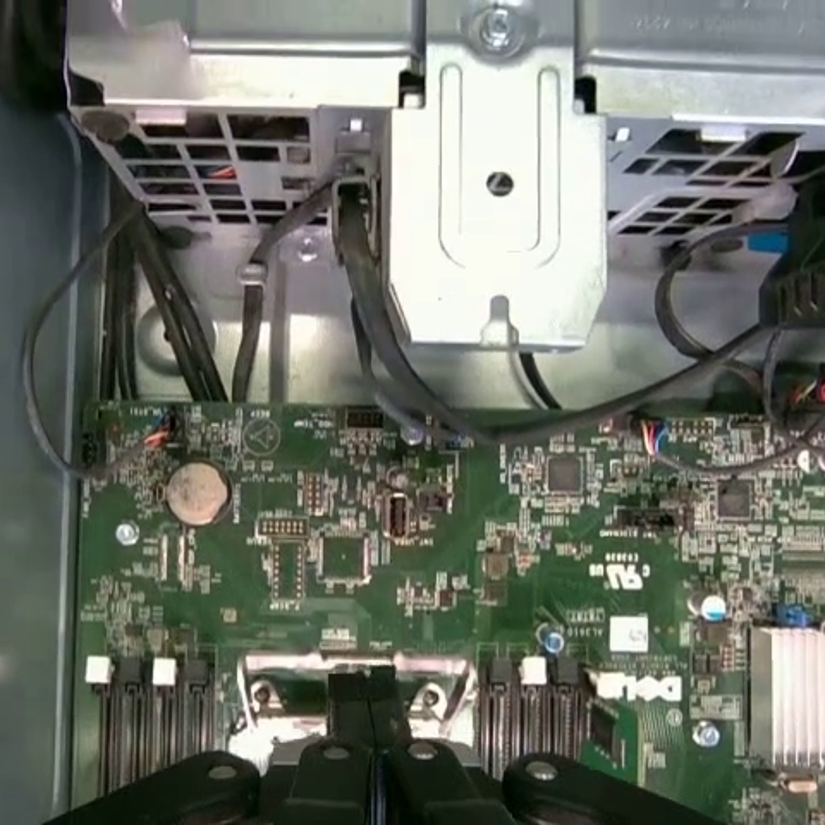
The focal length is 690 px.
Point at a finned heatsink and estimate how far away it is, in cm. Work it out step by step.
Location: (815, 678)
Edge pixels: (813, 631), (813, 767)
Size in pixels = 767 − 631 = 136 px
Real size ≈ 4.4 cm
Distance = focal length × real size ÷ size in pixels = 690 × 4.4 ÷ 136 = 22.3 cm
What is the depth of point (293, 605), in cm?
22.7
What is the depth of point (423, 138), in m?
0.150
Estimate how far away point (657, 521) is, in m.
0.222
